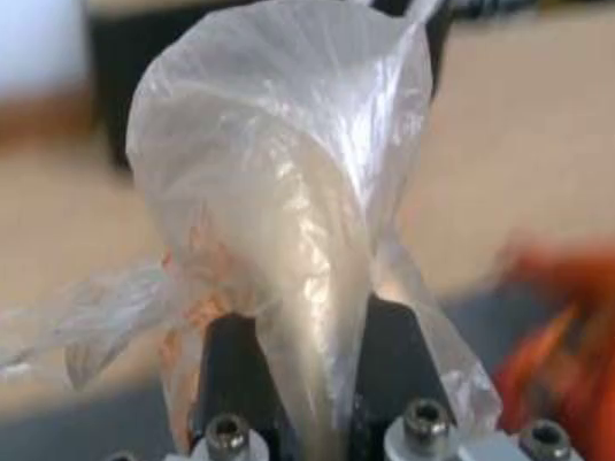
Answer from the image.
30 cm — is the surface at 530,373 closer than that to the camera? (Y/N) Y
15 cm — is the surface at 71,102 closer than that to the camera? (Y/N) N
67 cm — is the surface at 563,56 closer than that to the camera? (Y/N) Y
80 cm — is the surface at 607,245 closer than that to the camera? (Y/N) Y
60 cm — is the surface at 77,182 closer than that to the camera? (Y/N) Y
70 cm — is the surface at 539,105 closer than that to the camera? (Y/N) Y
